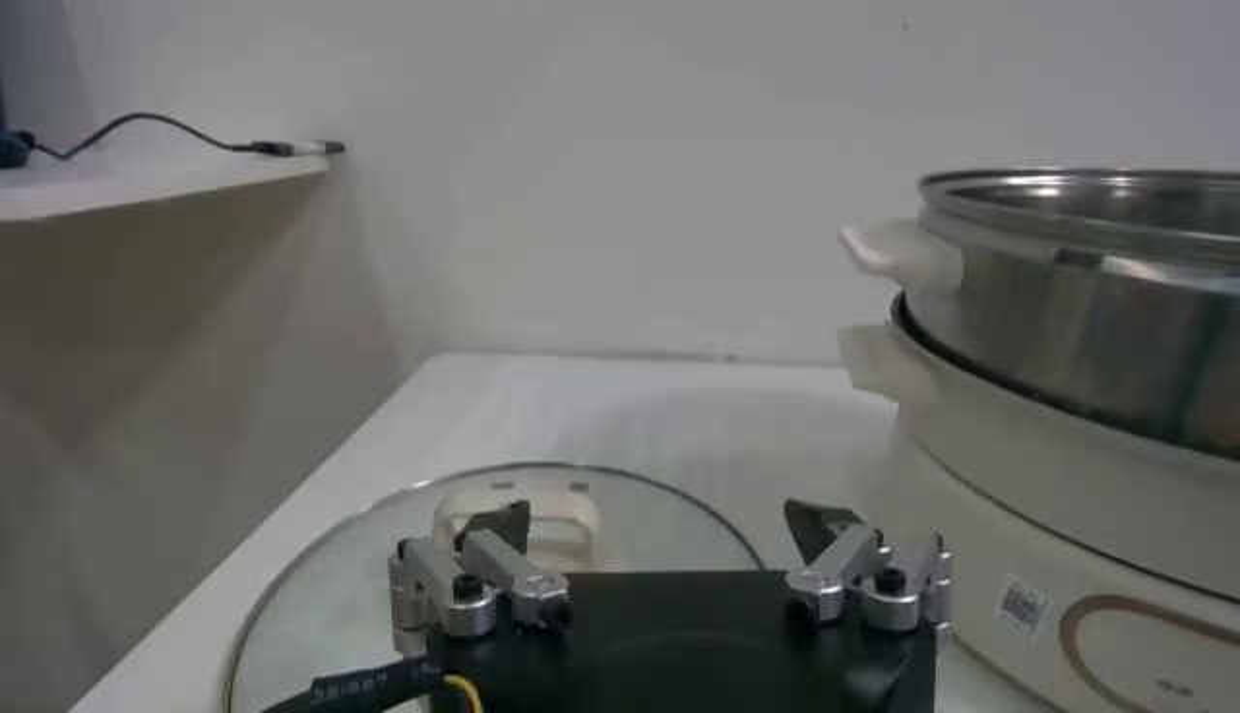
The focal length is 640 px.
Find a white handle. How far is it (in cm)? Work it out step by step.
Location: (898, 252)
Edges: (849, 255), (961, 255)
Span in pixels = 961 − 849 = 112 px
Physical span ≈ 4.9 cm
Depth = focal length × physical span / span in pixels = 640 × 4.9 / 112 = 28.0 cm
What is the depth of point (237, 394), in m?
0.788
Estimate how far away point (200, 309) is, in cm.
74.8
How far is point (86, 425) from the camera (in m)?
0.835
